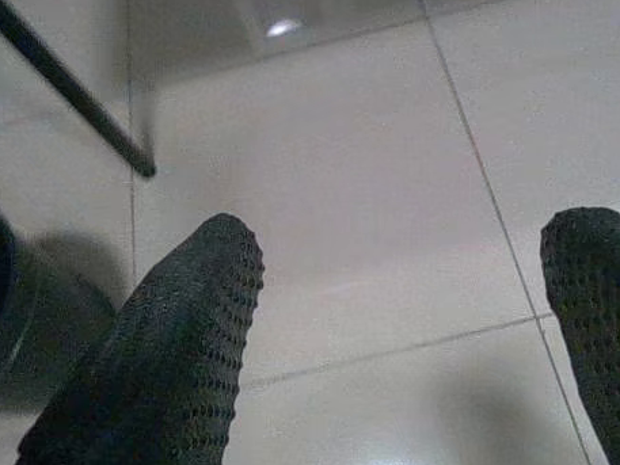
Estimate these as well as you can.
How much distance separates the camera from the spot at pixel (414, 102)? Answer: Its depth is about 87.7 cm.
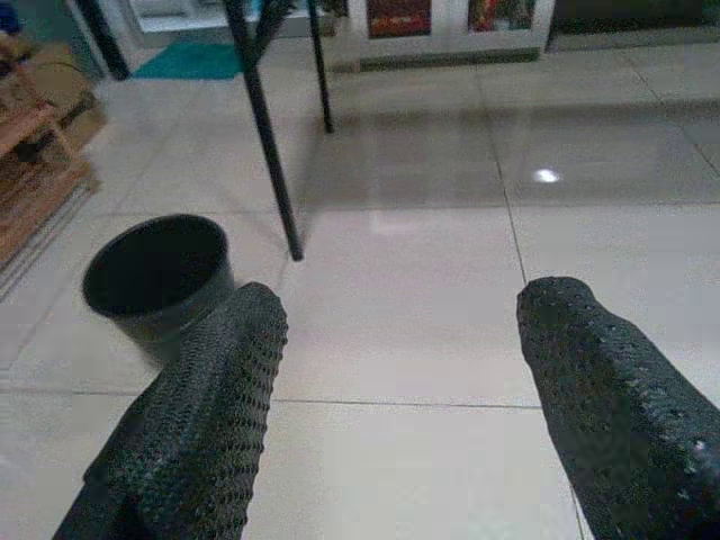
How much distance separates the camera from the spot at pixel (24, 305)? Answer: Its depth is about 108.0 cm.
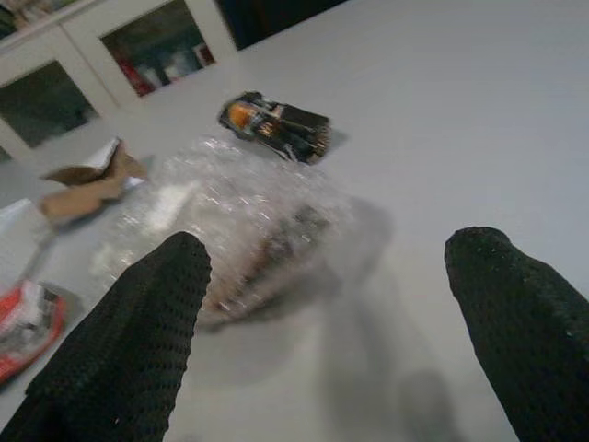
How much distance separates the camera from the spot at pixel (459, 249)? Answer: Its depth is about 9.2 cm.
